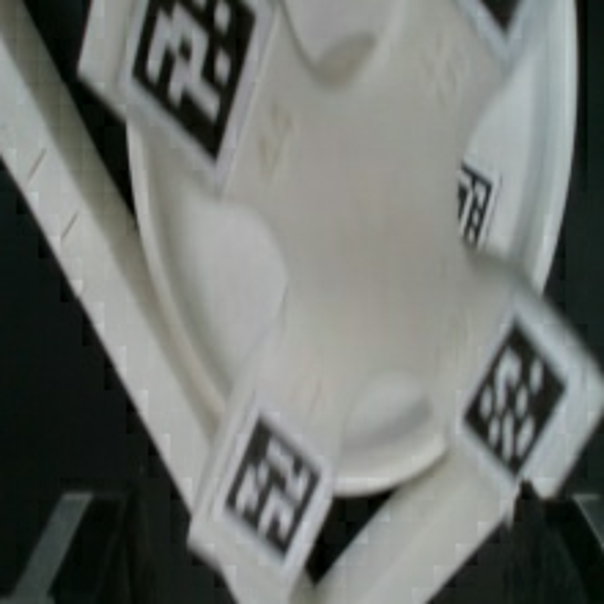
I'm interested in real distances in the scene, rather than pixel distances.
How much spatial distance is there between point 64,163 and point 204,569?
0.148 metres

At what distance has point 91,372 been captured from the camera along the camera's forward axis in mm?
241

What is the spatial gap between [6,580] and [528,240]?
0.317m

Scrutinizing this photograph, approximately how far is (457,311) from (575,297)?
15.9 cm

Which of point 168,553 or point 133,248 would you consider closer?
point 133,248

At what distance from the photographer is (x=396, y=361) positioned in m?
0.110

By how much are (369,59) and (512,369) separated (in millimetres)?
58

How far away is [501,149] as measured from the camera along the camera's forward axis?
210 mm

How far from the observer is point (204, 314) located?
22.7 centimetres

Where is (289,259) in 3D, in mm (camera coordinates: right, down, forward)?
(-3, -6, 104)

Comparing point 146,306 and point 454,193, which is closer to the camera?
point 454,193

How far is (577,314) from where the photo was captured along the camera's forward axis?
22.7 centimetres

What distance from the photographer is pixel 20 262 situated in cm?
23.2

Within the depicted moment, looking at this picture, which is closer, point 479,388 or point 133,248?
point 479,388

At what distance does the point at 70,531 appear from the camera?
7.1cm

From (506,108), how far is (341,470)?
0.427 ft

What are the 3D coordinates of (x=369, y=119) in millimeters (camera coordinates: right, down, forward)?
(15, -23, 96)

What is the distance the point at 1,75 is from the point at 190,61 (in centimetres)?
14.6

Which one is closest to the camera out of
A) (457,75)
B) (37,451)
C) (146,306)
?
(457,75)

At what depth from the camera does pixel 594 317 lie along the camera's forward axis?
0.746 feet

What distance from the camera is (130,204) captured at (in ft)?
0.739

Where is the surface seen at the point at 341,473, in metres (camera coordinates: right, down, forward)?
(0.021, 0.051, 0.231)

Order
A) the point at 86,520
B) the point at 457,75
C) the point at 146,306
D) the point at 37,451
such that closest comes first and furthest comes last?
the point at 86,520 → the point at 457,75 → the point at 146,306 → the point at 37,451
